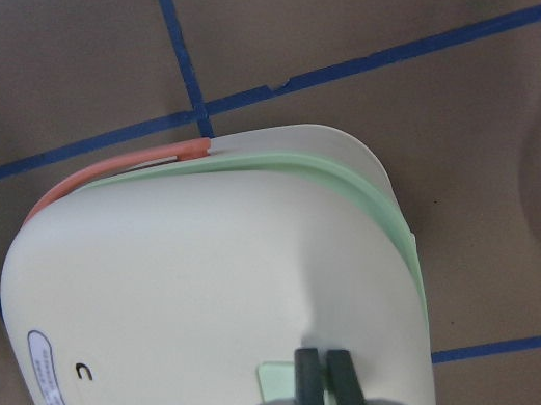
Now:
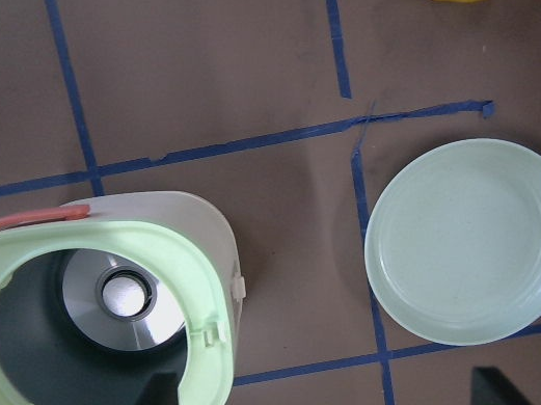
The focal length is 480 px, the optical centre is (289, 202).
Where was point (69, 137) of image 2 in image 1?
[167, 68]
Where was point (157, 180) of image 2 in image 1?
[279, 114]
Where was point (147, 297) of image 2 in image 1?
hidden
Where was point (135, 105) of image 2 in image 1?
[246, 16]
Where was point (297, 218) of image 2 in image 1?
[469, 152]
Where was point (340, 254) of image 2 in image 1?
[530, 199]
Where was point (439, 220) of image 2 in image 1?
out of view
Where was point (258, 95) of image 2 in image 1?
out of view
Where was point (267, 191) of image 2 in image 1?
[426, 118]
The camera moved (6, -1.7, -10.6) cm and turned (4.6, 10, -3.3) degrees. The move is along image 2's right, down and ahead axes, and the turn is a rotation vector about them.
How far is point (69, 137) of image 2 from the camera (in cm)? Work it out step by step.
Same point in image 1: (167, 68)
Lens distortion: small
Without the rotation = (167, 68) rotated by (-4.6, -10, 3.3) degrees = (84, 93)
Parallax in y = 93 − 137 = -44 px
Pixels from centre = 93 − 202 = -109 px
Depth = (focal length × move down − pixels from centre × move ahead) / parallax = (480 × (-1.7) − (-109) × (-10.6)) / (-44) = (-816 − 1155.4) / (-44) = -1971.4 / (-44) = 44.8 cm
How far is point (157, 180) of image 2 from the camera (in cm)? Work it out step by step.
Same point in image 1: (279, 114)
Lens distortion: small
Without the rotation = (279, 114) rotated by (-4.6, -10, 3.3) degrees = (199, 149)
Parallax in x = 199 − 157 = 42 px
Pixels from centre = 199 − 289 = -90 px
Depth = (focal length × move right − pixels from centre × move ahead) / parallax = (480 × 6 − (-90) × (-10.6)) / 42 = (2880 − 954) / 42 = 1926 / 42 = 45.9 cm
